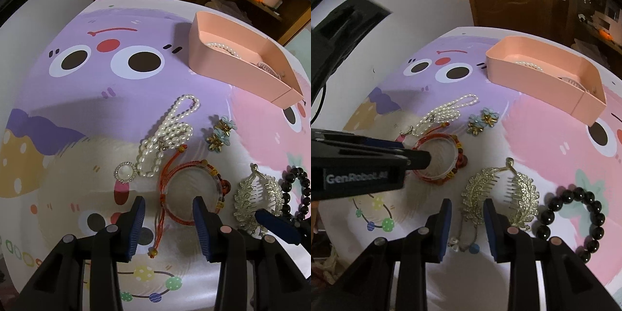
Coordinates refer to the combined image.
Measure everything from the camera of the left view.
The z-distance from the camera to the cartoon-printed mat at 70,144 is 13.1 cm.
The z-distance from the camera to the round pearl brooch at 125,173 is 13.0 cm.
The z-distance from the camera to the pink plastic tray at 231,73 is 14.4 cm.
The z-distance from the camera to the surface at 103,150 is 13.3 cm.
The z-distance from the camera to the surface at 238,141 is 14.8 cm.
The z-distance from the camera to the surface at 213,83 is 16.1 cm.
